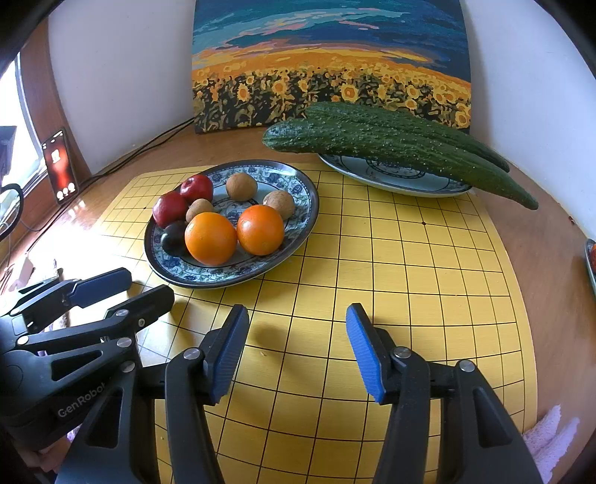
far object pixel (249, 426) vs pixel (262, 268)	Pixel (262, 268)
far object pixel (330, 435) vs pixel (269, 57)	Pixel (269, 57)
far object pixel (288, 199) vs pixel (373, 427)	Pixel (288, 199)
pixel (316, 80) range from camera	0.28 metres
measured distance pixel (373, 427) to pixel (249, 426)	0.06 metres
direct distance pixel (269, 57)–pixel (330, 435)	0.45 metres
